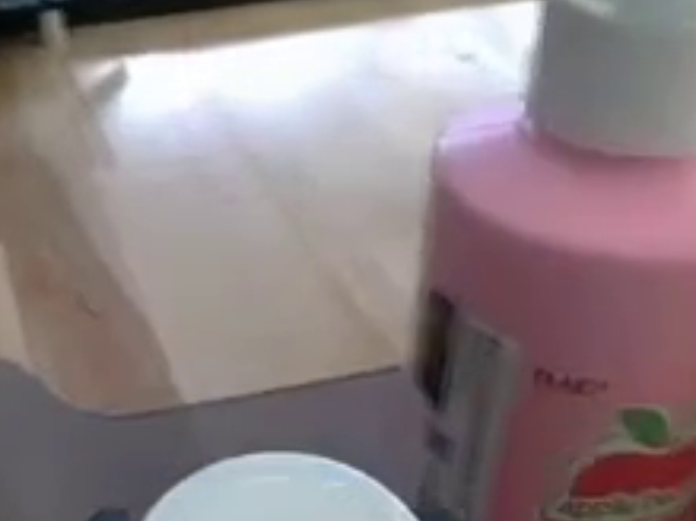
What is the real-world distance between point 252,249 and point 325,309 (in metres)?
0.048

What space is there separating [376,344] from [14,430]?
0.121 m

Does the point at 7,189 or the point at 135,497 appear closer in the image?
the point at 135,497

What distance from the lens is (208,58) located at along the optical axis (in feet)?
1.807

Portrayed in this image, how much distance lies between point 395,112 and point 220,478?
41.6 centimetres

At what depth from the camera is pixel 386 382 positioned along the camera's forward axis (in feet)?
1.074

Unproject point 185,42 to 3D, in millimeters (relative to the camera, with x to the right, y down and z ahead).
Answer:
(-90, -118, 568)

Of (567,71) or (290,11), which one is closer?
(567,71)

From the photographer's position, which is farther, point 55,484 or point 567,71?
point 55,484

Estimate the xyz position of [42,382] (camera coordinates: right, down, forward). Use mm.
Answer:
(-97, 39, 317)

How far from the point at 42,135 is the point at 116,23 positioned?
14.7 centimetres

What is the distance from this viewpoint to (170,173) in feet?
1.451

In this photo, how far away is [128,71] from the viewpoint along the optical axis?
53.2cm

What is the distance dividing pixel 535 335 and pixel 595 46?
35mm

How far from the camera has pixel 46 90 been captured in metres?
0.510

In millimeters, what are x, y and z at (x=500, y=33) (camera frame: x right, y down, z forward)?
(79, -121, 587)

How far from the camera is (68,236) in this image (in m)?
0.393

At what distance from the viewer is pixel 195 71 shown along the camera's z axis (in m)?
0.534

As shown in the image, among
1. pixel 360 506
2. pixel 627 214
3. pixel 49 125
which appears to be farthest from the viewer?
pixel 49 125

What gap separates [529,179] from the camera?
13.6cm

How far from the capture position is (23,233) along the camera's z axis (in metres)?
0.394

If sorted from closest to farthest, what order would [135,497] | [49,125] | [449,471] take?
[449,471] → [135,497] → [49,125]

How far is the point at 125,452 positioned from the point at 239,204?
151 mm
